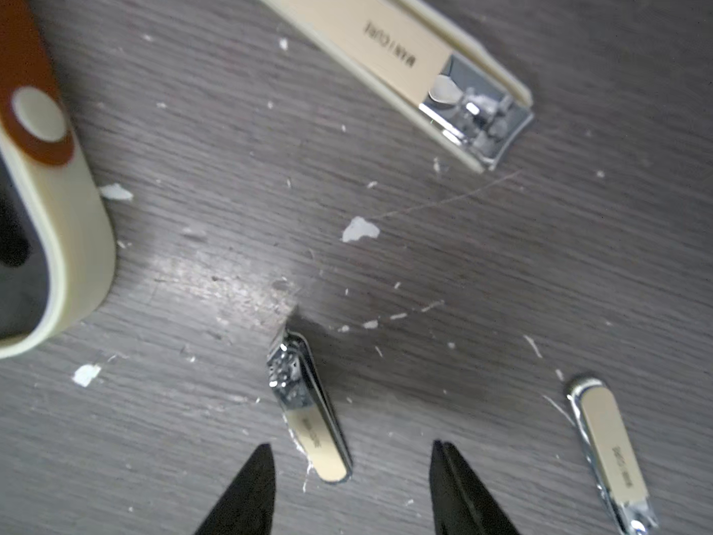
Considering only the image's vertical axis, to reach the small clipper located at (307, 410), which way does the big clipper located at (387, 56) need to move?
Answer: Down
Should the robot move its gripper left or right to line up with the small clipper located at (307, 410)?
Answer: Left
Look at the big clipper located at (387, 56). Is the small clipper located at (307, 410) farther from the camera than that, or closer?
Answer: Farther
